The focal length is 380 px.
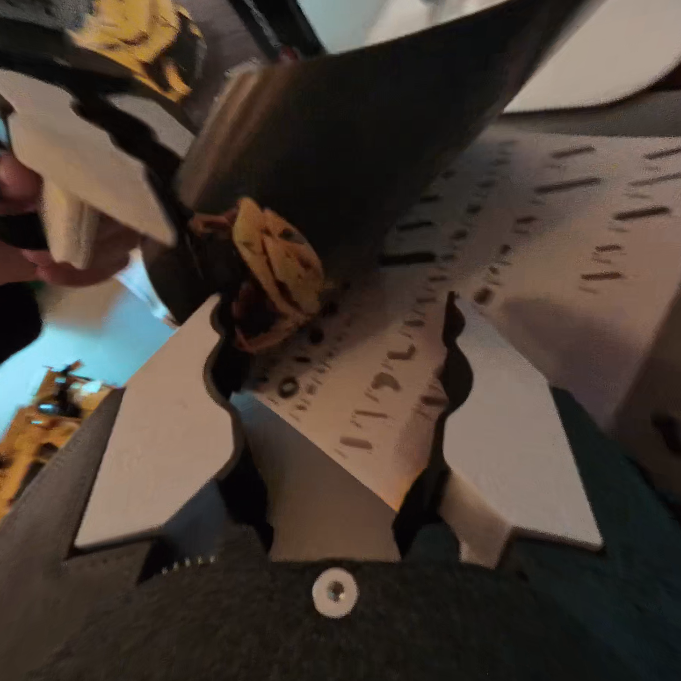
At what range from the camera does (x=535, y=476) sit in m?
0.069

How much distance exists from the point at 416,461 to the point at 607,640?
0.378 feet

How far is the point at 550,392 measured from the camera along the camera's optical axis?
0.087 m

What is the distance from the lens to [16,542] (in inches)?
2.37

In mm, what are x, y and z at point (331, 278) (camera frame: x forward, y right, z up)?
(145, -4, 24)

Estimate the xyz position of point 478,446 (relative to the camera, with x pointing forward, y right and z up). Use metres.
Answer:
(0.075, 0.027, -0.021)

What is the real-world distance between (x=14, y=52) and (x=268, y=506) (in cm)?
22.6

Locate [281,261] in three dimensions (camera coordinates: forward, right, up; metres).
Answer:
(0.123, -0.019, 0.026)

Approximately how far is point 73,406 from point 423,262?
265 millimetres

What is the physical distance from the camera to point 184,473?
2.76 inches

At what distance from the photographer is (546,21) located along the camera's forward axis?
0.096 metres

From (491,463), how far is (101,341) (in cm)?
43.2

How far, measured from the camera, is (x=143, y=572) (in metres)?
0.056

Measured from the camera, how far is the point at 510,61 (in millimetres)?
100

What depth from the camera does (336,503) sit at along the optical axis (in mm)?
178

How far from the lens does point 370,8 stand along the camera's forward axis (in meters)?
0.335
